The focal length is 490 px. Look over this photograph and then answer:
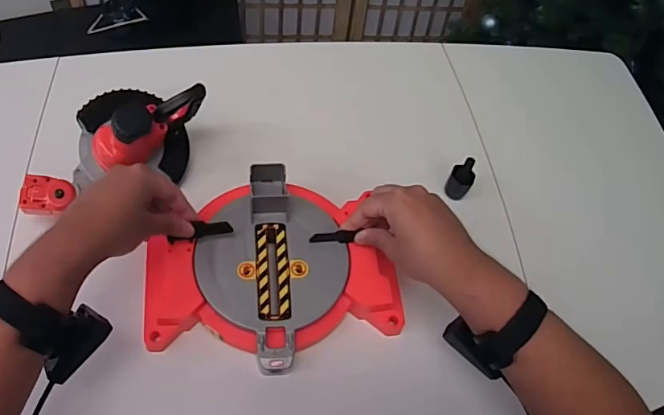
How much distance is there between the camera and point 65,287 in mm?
320

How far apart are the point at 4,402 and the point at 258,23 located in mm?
1282

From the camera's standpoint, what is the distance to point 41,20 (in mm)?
1184

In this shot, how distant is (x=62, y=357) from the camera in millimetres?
349

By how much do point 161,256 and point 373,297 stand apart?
0.697ft

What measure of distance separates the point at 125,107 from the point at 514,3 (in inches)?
42.26

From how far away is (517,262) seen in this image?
0.570 meters

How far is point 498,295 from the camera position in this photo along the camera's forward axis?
1.252ft

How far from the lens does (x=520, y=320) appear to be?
38.1 cm

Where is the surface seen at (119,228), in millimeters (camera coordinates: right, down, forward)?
(-166, 18, 364)

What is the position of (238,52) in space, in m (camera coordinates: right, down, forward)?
(-0.129, -0.220, 0.669)

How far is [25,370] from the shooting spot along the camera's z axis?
11.77 inches

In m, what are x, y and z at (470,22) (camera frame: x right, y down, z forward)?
(0.410, -0.502, 1.288)

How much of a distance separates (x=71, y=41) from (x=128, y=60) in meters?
0.607

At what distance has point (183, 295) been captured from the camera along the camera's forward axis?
0.448m

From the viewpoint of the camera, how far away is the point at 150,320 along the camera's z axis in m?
0.439
